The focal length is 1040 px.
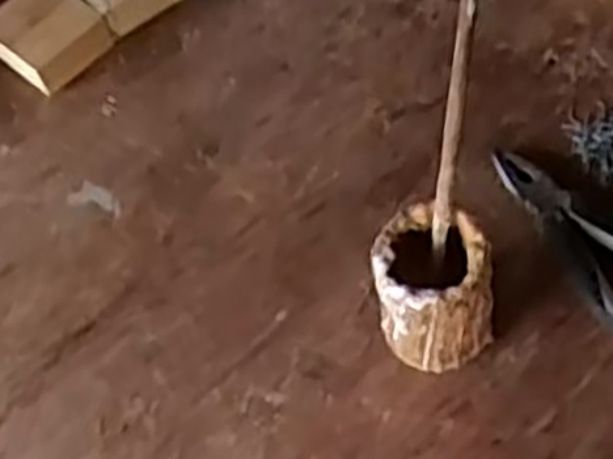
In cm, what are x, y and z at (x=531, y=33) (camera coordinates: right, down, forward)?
(15.9, -14.0, 72.7)

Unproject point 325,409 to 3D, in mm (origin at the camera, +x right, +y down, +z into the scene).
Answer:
(12, 106, 614)

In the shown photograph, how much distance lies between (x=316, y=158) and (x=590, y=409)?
0.794 feet

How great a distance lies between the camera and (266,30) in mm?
749

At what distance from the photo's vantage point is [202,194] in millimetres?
699

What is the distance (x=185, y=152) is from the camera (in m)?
0.708

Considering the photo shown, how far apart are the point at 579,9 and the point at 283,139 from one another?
230 mm

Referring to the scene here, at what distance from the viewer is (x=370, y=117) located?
2.308ft

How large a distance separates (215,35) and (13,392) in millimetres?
276

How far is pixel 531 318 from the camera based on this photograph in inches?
24.63

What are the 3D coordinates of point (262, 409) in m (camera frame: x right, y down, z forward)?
(-0.025, 0.106, 0.619)

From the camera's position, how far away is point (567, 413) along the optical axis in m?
0.592

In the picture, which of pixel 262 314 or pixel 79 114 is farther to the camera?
pixel 79 114

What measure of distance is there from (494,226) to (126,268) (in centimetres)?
23.2

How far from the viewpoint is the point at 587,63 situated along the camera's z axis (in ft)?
2.305

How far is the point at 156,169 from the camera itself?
0.700 metres

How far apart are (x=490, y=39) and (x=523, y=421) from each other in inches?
10.97

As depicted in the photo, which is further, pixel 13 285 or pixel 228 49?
pixel 228 49

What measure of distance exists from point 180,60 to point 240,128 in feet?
0.224

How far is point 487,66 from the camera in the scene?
2.328 feet
